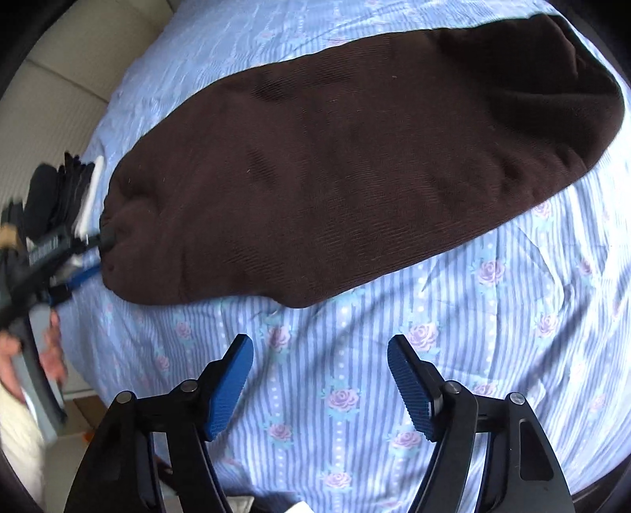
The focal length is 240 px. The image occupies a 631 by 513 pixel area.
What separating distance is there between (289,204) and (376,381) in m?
0.131

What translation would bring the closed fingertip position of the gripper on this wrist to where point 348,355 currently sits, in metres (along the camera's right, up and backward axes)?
(0.019, -0.021, -0.028)

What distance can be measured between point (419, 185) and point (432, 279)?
0.198 ft

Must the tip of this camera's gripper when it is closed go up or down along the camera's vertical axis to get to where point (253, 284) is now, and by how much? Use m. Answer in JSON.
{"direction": "up", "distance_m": 0.028}

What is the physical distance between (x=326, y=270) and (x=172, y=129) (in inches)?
7.30

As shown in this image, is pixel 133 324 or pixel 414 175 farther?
pixel 133 324

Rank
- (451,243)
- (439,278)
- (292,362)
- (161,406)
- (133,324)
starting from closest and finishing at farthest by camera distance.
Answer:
(161,406), (451,243), (439,278), (292,362), (133,324)

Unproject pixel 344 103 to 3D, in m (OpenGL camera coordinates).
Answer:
(0.019, 0.124, -0.148)

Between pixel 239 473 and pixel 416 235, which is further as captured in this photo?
pixel 239 473

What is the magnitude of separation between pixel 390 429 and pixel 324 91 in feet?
0.852

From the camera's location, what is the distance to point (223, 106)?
158mm

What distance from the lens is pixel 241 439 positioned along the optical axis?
178 millimetres

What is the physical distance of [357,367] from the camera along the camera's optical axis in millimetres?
155

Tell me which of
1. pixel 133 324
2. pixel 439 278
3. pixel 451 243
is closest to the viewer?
pixel 451 243

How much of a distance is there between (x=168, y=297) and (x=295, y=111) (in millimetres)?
184

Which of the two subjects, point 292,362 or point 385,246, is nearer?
point 385,246

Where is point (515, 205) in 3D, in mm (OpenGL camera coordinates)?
(129, 43, -117)

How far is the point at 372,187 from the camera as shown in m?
0.139

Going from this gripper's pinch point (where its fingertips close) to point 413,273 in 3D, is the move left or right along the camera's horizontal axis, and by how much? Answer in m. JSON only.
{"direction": "right", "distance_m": 0.061}

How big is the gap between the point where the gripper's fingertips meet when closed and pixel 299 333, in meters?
0.042

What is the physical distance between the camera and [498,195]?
0.390ft

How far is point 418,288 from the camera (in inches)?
5.85

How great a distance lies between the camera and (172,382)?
0.696ft

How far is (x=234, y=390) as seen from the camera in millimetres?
81

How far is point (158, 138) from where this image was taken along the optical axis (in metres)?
0.164

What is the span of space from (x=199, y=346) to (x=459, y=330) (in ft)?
0.697

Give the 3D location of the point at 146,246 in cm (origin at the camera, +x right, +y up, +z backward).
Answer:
(-15.2, 2.2, -17.7)
